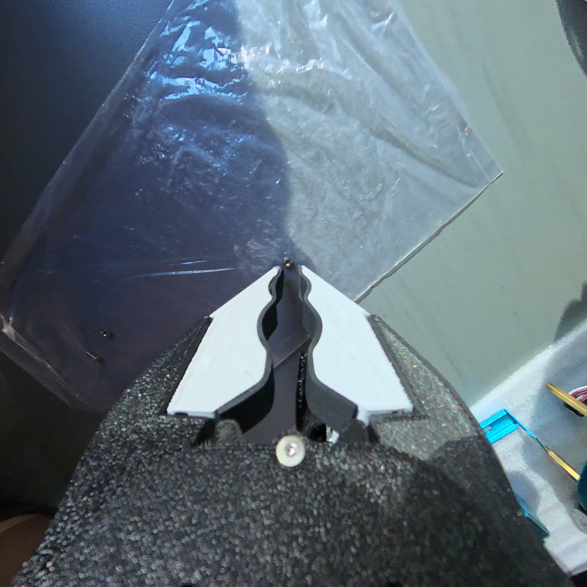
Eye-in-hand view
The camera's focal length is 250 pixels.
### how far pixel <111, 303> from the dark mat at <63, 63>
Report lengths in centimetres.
I'd say 12.9cm.

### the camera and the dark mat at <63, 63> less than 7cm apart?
No

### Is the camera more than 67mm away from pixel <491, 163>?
Yes

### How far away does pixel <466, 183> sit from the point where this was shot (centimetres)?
14.5cm or so.

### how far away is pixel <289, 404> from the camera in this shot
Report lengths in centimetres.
The depth is 19.8cm.

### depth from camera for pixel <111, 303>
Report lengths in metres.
Around 0.166m.

